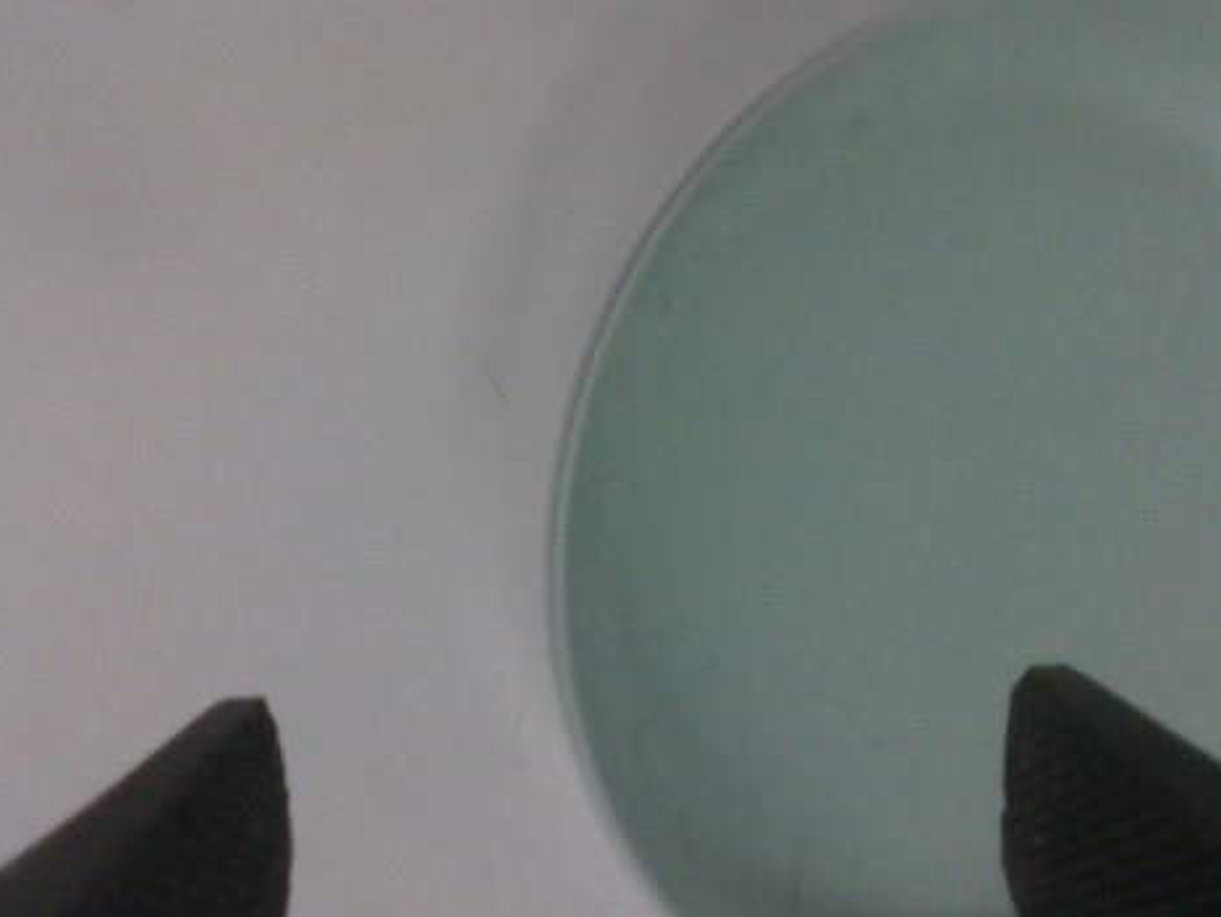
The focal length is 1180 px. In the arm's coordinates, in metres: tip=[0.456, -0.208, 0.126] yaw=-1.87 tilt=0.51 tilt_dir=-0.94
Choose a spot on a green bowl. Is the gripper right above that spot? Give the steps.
Green bowl: pixel (1010, 449)
Going straight down, the gripper lands at: (488, 660)
Offset right in the picture ~ 0.102 m
Offset up in the picture ~ 0.032 m
Picture right, in the arm's axes = (cos(yaw), sin(yaw)) = (cos(-1.87), sin(-1.87)) = (-0.295, -0.956)
Picture up, in the arm's axes = (-sin(yaw), cos(yaw)) = (0.956, -0.295)
Move = offset right * picture right + offset up * picture up = 0.102 * (-0.295, -0.956) + 0.032 * (0.956, -0.295) = (0.001, -0.107) m
Goal = tip + move = (0.456, -0.208) + (0.001, -0.107) = (0.457, -0.315) m
Distance to move = sqrt(0.001**2 + (-0.107)**2) = 0.107 m
Lined up (within 0.02 m)? 0.107 >= 0.02, so no
